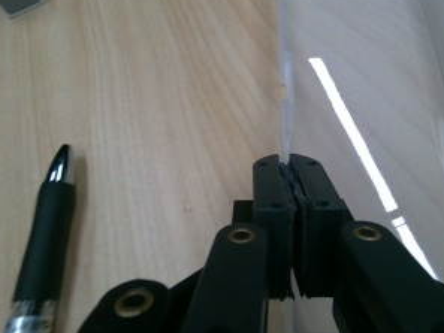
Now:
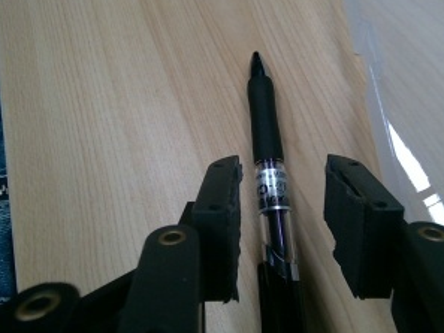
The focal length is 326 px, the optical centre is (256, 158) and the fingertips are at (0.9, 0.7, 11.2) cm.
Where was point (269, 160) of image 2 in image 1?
[27, 301]
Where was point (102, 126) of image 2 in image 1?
out of view
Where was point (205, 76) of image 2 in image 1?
[11, 166]
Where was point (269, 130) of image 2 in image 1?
[39, 261]
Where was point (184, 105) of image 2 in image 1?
out of view
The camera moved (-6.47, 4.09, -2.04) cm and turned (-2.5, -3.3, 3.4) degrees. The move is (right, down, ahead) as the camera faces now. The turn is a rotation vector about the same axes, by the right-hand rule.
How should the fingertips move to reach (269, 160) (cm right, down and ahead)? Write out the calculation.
Match in image 1: (27, 301)
Lens distortion: small
Without the rotation = (27, 301) rotated by (2.5, 3.3, -3.4) degrees = (66, 292)
Parallax in x = 66 - 269 = -203 px
Pixels from centre = 66 - 256 = -190 px
Depth = (focal length · move right - pixels from centre · move ahead) / parallax = (326 · (-6.47) - (-190) · (-2.04)) / (-203) = (-2109.22 - 387.6) / (-203) = -2496.82 / (-203) = 12.3 cm
Right of the camera = (x - centre x) · depth / focal length = (269 - 256) · 12.3 / 326 = 0.5 cm
Down from the camera = (y - centre y) · depth / focal length = (160 - 158) · 12.3 / 326 = 0.1 cm
Offset = (right, down, depth) - fingertips = (0.5, 0.1, 12.3) - (0.9, 0.7, 11.2) = (-0.4, -0.6, 1.1) cm
If I closed now, would that point be between the fingertips? maybe
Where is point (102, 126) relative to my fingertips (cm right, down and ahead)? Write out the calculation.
Match in image 1: out of view, so can't triangulate
Estimated depth ≈ 14.9 cm
Right of the camera = (x - centre x) · depth / focal length = (102 - 256) · 14.9 / 326 = -7.0 cm
Down from the camera = (y - centre y) · depth / focal length = (126 - 158) · 14.9 / 326 = -1.5 cm
Offset = (right, down, depth) - fingertips = (-7.0, -1.5, 14.9) - (0.9, 0.7, 11.2) = (-7.9, -2.2, 3.7) cm
If I closed now, would that point be between the fingertips? no
